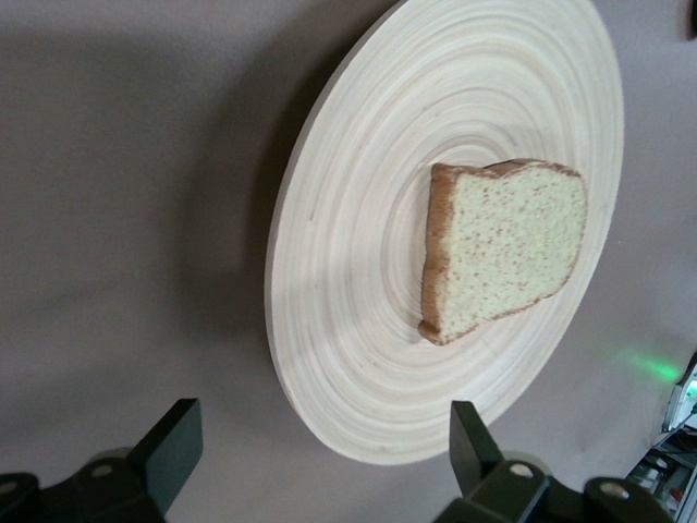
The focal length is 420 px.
the bread alignment move from the gripper axis: Right 11.3 cm; up 8.1 cm
lateral gap from the jaws to the plate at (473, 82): Right 7.9 cm
Gripper-view vertical move to the plate: Up
forward distance from the jaw tips along the gripper's pointing direction to the bread: 12.4 cm
the plate ahead of fingertips along the tool axis: 8.9 cm
